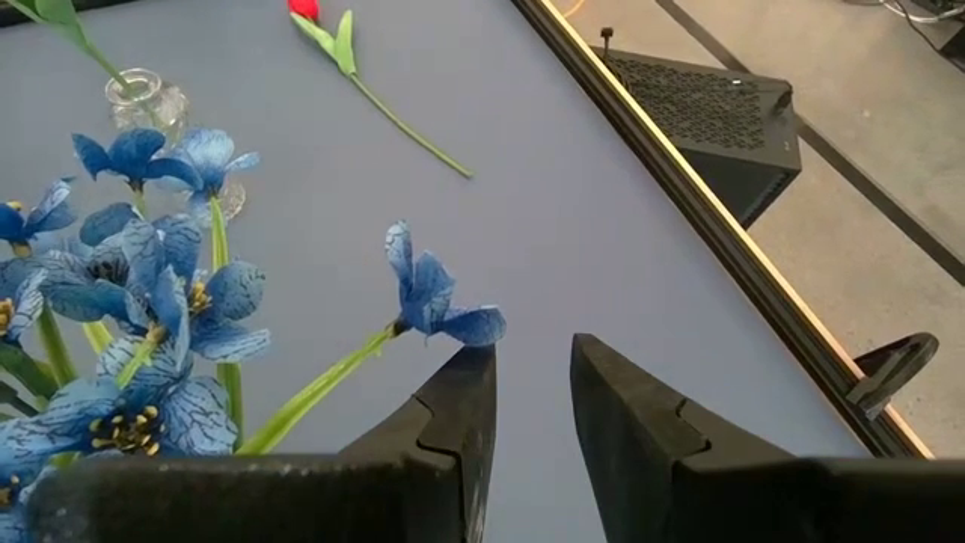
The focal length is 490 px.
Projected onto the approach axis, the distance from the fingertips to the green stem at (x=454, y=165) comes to 0.404 meters.
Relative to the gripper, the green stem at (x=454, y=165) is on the left.
